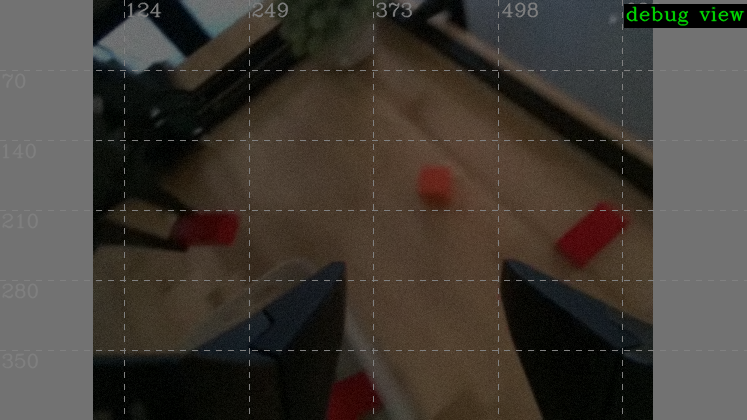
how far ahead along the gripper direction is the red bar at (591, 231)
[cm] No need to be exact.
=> 21 cm
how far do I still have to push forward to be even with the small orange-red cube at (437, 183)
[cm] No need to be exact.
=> 27 cm
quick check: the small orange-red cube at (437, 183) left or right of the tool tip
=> Right
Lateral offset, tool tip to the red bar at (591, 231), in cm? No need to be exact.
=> 17 cm to the right
